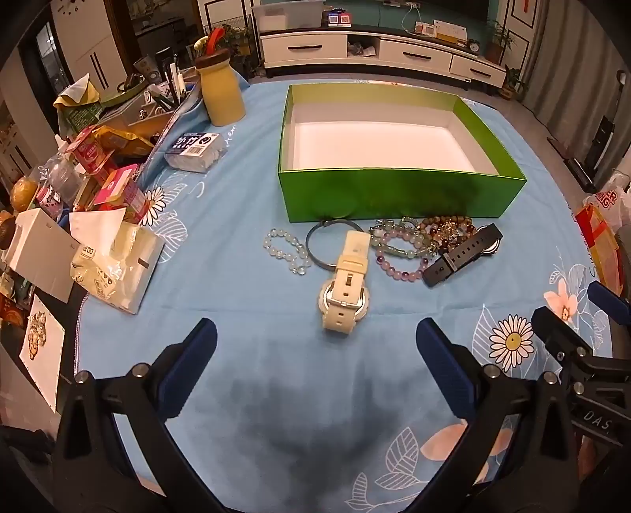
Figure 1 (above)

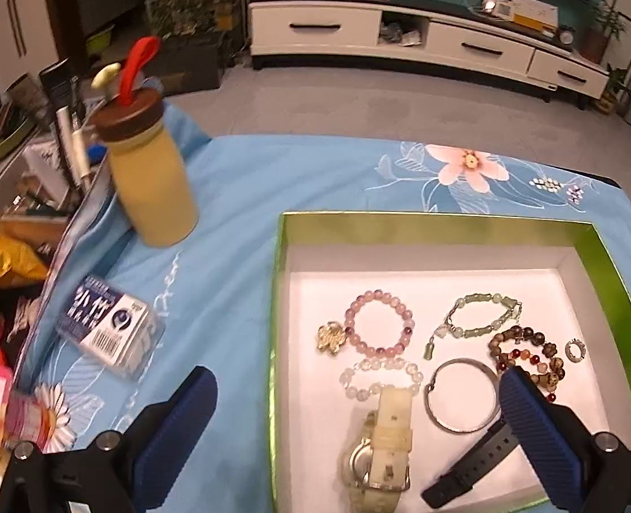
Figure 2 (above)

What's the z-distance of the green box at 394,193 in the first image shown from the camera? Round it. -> 0.22 m
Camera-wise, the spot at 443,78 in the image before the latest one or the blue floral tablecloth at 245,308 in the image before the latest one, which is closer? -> the blue floral tablecloth at 245,308 in the image before the latest one
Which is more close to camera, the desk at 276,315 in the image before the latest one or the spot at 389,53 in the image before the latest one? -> the desk at 276,315 in the image before the latest one
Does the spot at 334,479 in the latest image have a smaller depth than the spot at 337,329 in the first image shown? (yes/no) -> no
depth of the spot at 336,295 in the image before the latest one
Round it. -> 0.16 m
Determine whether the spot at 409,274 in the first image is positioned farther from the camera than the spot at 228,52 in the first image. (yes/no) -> no
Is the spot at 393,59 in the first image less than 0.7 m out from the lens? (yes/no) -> no
